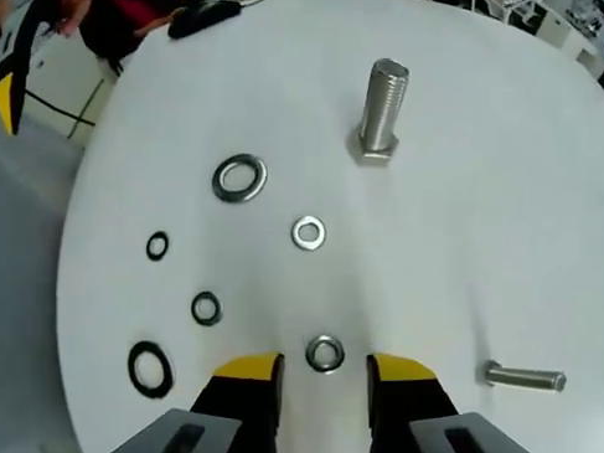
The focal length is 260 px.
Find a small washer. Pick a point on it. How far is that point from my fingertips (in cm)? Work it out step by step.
Where the fingertips would meet: pixel (321, 361), depth ~ 12.5 cm
Small washer: pixel (325, 353), depth ~ 12.2 cm
Ahead = object depth - fingertip depth = 12.2 - 12.5 = -0.3 cm
Right of the fingertips ~ 0.2 cm
Down from the fingertips ~ -0.6 cm
Distance = sqrt(ahead**2 + right**2 + down**2) = sqrt((-0.3)**2 + 0.2**2 + (-0.6)**2) = 0.7 cm
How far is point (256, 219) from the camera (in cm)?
14.8
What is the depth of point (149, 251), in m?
0.142
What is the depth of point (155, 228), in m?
0.147
